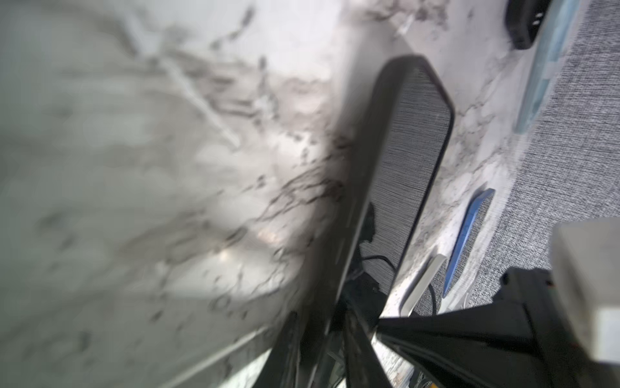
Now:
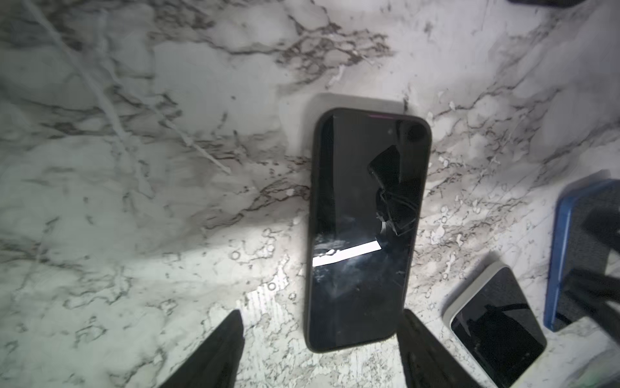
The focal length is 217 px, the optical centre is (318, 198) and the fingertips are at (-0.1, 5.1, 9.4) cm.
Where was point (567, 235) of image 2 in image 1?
[469, 229]
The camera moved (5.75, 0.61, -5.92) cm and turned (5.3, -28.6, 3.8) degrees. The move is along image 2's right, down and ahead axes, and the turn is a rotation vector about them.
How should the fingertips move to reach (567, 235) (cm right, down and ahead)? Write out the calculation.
Same point in image 1: (469, 229)
Lens distortion: small
Corrected for the turn = (469, 229) rotated by (-5.3, 28.6, -3.8) degrees = (768, 261)
Disparity in x = 768 − 567 = 201 px
Pixels from centre = 768 − 318 = 450 px
Depth = (focal length × move right − pixels from centre × move ahead) / disparity = (217 × 5.75 − 450 × (-5.92)) / 201 = (1247.75 − (-2664)) / 201 = 3911.75 / 201 = 19.5 cm
Right of the camera ≈ 22.5 cm
Down from the camera ≈ 3.1 cm
From the fingertips = (right, down, depth) − fingertips = (22.5, 3.1, 19.5) − (-0.1, 5.1, 9.4) = (22.6, -2.0, 10.1) cm
Between the fingers? no
